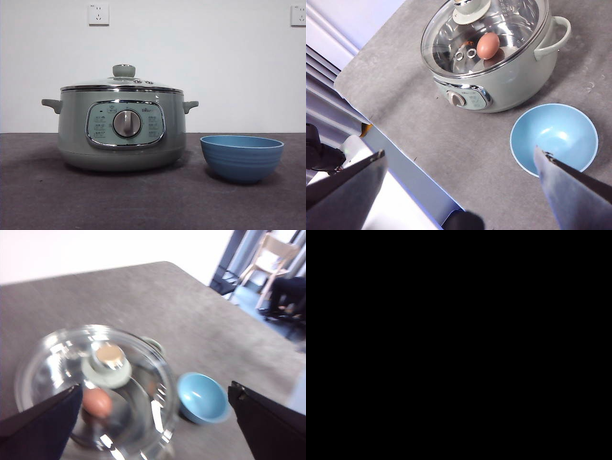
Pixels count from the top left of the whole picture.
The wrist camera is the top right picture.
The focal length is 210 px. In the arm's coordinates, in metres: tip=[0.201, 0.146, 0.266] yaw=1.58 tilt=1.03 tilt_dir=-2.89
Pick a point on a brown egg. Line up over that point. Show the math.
Brown egg: pixel (488, 46)
Spot straight below the gripper: (522, 221)
Gap right in the image ≈ -0.006 m
Gap up in the image ≈ 0.295 m
Image right, in the arm's axes = (cos(yaw), sin(yaw)) = (cos(1.58), sin(1.58)) = (-0.009, 1.000)
Image up, in the arm's axes = (-sin(yaw), cos(yaw)) = (-1.000, -0.009)
Move = gap right · image right + gap up · image up = -0.006 · (-0.009, 1.000) + 0.295 · (-1.000, -0.009) = (-0.295, -0.009) m
Target = tip + move = (0.201, 0.146) + (-0.295, -0.009) = (-0.094, 0.137) m
Length of the move = √((-0.295)² + (-0.009)²) = 0.295 m
Lined up to begin with (within 0.02 m)? 0.295 ≥ 0.02, so no
